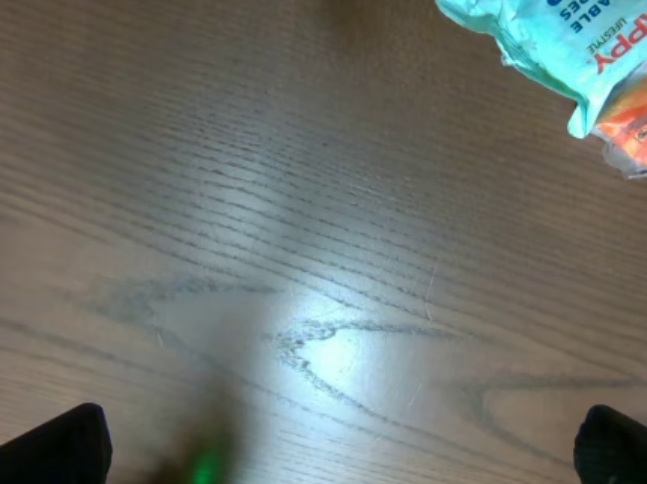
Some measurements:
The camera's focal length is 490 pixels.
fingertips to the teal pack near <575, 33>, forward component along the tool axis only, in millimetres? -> 120 millimetres.
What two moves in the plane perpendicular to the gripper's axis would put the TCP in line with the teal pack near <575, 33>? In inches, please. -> 3.3 inches to the right, 2.7 inches up.
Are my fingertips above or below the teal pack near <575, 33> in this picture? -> Below.
